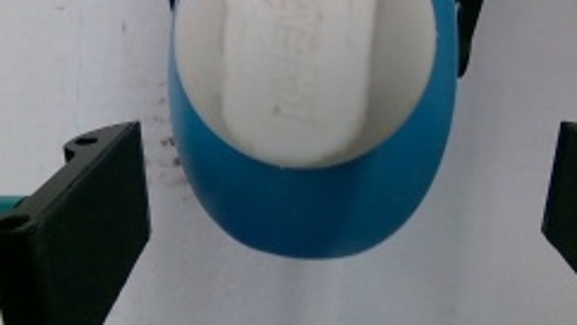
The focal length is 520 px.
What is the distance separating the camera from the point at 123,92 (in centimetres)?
29.7

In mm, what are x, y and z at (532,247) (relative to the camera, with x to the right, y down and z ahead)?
(133, 46, 281)

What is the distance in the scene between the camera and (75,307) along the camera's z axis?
7.8cm

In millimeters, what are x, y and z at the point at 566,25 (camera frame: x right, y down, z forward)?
(152, -75, 276)

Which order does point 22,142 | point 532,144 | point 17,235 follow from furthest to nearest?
point 22,142 → point 532,144 → point 17,235

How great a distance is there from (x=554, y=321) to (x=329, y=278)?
4.89 inches

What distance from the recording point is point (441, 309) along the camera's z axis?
0.285m

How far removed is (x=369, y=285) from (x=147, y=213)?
0.200 m

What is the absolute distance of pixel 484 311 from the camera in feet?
0.929

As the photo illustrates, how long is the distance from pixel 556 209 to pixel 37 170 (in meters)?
0.280

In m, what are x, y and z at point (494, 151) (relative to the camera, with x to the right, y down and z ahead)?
(0.112, -0.006, 0.281)

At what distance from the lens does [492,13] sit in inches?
10.97

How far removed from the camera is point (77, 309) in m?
0.080

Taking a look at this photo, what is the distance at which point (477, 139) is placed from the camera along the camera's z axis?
0.922 ft

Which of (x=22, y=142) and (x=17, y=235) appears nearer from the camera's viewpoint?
(x=17, y=235)

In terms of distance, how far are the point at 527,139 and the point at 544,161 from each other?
0.015m

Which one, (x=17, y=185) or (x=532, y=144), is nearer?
(x=532, y=144)

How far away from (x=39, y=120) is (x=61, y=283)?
0.256 m

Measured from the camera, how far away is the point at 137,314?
0.977 feet

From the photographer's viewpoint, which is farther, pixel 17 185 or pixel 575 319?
pixel 17 185

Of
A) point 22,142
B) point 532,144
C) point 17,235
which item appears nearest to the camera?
point 17,235

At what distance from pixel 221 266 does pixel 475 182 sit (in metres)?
0.147

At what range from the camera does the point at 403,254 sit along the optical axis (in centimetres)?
28.6
